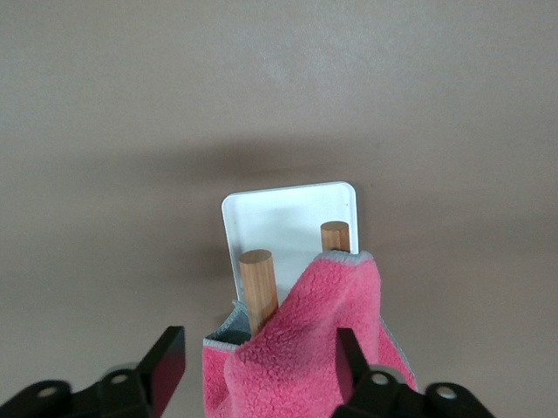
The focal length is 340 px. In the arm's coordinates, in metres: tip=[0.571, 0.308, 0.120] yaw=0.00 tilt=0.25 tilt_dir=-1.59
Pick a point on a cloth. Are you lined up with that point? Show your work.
Cloth: pixel (306, 360)
Where the gripper would land: (260, 340)
Gap right in the image ≈ 0.021 m
Gap up in the image ≈ -0.002 m
Image right, in the arm's axes = (cos(yaw), sin(yaw)) = (cos(0.00), sin(0.00)) = (1.000, 0.000)
Image up, in the arm's axes = (-sin(yaw), cos(yaw)) = (0.000, 1.000)
Move = gap right × image right + gap up × image up = 0.021 × (1.000, 0.000) + (-0.002) × (0.000, 1.000) = (0.021, -0.002) m
New position = tip + move = (0.571, 0.308) + (0.021, -0.002) = (0.592, 0.306) m
Distance to move = √(0.021² + (-0.002)²) = 0.021 m
Lined up (within 0.02 m)? 0.021 ≥ 0.02, so no
